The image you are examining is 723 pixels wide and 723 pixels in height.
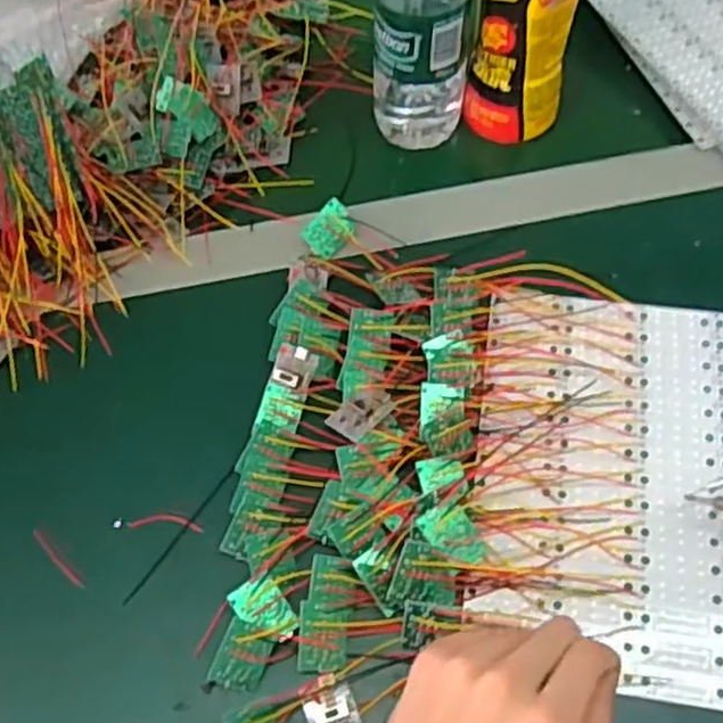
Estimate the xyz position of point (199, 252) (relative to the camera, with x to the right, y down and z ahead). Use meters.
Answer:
(-0.113, -0.075, 0.553)

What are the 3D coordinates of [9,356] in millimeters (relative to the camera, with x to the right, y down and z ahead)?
(-225, -2, 499)

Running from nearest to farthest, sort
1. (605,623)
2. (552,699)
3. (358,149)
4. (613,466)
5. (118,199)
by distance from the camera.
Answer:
(552,699) < (605,623) < (613,466) < (118,199) < (358,149)

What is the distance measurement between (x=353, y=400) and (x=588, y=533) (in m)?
0.15

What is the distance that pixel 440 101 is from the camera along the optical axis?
1.998 ft

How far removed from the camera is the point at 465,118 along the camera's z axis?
2.003 feet

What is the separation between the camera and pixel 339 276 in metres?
0.52

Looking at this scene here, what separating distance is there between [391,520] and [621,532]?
0.422 feet

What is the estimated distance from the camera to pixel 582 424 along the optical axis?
1.573 ft

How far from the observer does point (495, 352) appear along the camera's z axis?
0.50 m

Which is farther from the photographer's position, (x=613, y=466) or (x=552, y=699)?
(x=613, y=466)

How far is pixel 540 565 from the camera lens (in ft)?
1.45

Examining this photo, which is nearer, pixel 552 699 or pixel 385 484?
pixel 552 699

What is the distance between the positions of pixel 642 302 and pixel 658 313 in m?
0.01

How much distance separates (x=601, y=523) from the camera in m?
0.45

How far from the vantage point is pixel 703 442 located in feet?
1.56

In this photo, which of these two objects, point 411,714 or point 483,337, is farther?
point 483,337

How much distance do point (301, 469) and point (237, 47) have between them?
0.36m

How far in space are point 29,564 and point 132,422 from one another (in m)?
0.10

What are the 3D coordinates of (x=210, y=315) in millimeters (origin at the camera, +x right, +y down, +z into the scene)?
(-100, -29, 520)

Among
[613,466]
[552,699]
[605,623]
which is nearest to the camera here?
[552,699]

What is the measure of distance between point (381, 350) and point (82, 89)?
13.39 inches

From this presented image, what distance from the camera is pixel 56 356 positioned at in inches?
19.70
